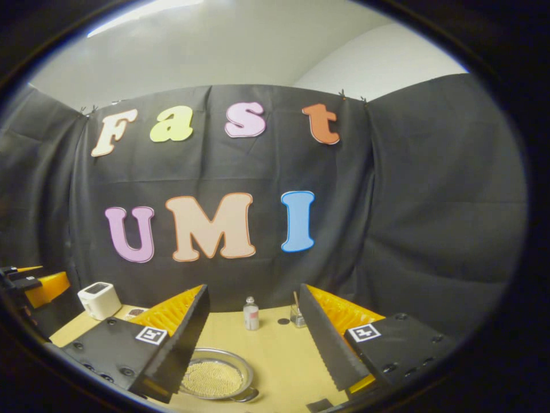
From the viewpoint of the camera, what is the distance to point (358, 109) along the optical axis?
103.4cm

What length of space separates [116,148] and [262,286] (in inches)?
43.29

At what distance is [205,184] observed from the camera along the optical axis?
75.6 cm

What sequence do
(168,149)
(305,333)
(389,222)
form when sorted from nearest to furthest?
(305,333)
(168,149)
(389,222)

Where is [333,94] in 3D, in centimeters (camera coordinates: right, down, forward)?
(43.9, -89.6, 103.2)

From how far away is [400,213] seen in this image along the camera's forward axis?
766 millimetres

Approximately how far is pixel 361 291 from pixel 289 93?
1387mm

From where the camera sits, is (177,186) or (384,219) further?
(384,219)

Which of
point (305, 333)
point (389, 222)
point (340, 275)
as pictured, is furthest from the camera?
point (340, 275)

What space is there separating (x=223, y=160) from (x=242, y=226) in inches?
13.66

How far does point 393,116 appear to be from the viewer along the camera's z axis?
826 mm

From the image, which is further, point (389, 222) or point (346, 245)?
point (346, 245)

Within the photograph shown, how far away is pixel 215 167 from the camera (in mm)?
774

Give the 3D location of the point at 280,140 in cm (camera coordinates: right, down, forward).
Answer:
(3.4, -36.8, 86.2)

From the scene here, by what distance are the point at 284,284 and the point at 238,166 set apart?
2.229 feet

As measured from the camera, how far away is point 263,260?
80.9 cm

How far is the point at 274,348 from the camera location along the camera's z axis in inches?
18.86

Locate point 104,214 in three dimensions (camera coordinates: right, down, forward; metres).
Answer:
(-0.822, 0.039, 0.606)

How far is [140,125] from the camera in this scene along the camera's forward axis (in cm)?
67.3

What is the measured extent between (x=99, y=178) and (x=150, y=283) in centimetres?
66.9

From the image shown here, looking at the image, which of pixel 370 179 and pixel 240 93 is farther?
pixel 370 179

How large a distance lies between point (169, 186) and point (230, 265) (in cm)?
48.3

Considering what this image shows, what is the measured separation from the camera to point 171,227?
702 millimetres
